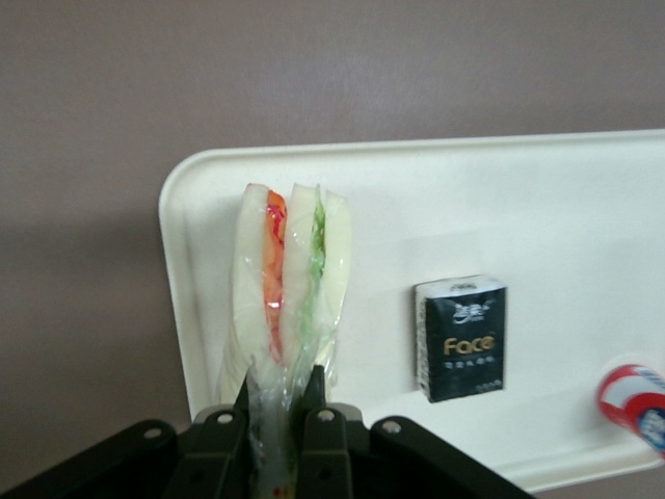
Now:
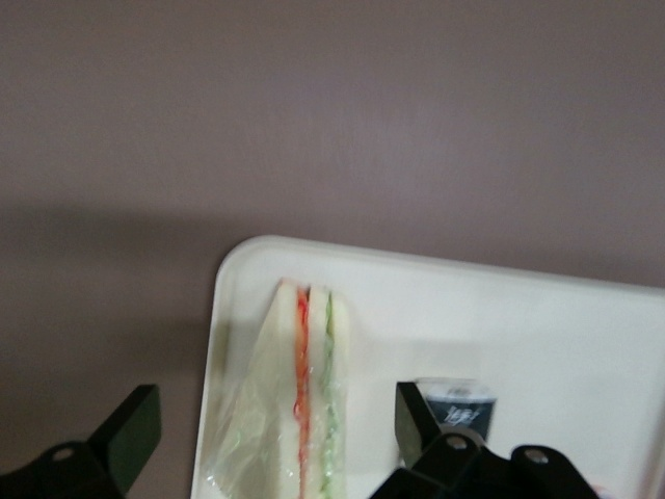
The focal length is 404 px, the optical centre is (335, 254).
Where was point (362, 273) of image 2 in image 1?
[326, 174]
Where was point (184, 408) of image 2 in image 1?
[163, 361]
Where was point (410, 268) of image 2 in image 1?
[382, 158]
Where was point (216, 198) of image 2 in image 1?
[136, 116]
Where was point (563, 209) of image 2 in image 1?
[550, 53]
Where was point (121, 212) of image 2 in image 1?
[29, 154]
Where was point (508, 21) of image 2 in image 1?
out of view
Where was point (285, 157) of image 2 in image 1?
[204, 51]
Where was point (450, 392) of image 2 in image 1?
[453, 289]
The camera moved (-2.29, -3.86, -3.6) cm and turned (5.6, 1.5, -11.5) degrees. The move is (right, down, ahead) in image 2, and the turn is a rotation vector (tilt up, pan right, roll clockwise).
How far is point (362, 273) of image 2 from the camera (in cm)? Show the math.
In image 1: (326, 174)
Lens distortion: small
With the camera's turn undone = (326, 174) rotated by (-5.6, -1.5, 11.5) degrees = (328, 213)
Parallax in y = 213 - 273 = -60 px
Pixels from centre = 213 - 254 = -41 px
Depth = (focal length * move down - pixels from centre * move ahead) / parallax = (404 * (-3.86) - (-41) * (-3.6)) / (-60) = (-1559.44 - 147.6) / (-60) = -1707.04 / (-60) = 28.5 cm
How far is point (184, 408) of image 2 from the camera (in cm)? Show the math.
In image 1: (163, 361)
Lens distortion: small
With the camera's turn undone = (163, 361) rotated by (-5.6, -1.5, 11.5) degrees = (123, 366)
Parallax in x = 123 - 184 = -61 px
Pixels from centre = 123 - 335 = -212 px
Depth = (focal length * move right - pixels from centre * move ahead) / parallax = (404 * (-2.29) - (-212) * (-3.6)) / (-61) = (-925.16 - 763.2) / (-61) = -1688.36 / (-61) = 27.7 cm
